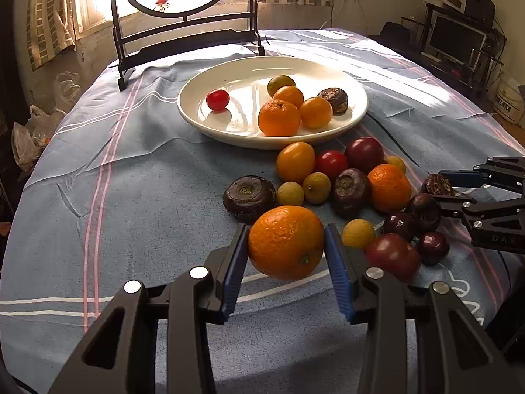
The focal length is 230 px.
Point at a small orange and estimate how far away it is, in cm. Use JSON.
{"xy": [285, 240], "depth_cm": 11.4}
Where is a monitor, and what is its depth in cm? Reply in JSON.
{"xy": [453, 39], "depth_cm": 102.8}
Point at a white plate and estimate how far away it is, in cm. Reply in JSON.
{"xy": [244, 77], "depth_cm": 35.9}
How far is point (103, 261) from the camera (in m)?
0.137
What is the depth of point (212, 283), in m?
0.075
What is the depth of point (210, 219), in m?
0.180
